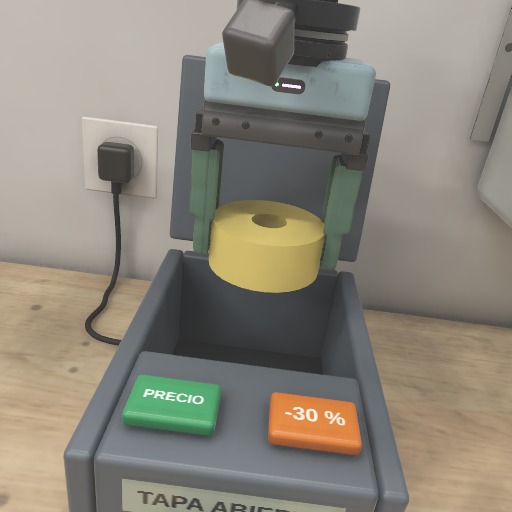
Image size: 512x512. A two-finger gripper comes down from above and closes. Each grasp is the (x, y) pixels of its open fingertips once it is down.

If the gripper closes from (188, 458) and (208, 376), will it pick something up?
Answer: Yes

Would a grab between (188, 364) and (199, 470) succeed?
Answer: Yes

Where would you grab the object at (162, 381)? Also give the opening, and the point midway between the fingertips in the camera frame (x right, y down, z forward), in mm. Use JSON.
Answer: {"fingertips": [[163, 449], [183, 375]], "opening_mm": 54, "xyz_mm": [-44, 83, 258]}

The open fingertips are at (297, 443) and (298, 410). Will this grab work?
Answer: No

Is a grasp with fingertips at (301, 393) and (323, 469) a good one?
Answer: Yes

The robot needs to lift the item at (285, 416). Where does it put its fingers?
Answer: [[309, 392], [315, 469]]

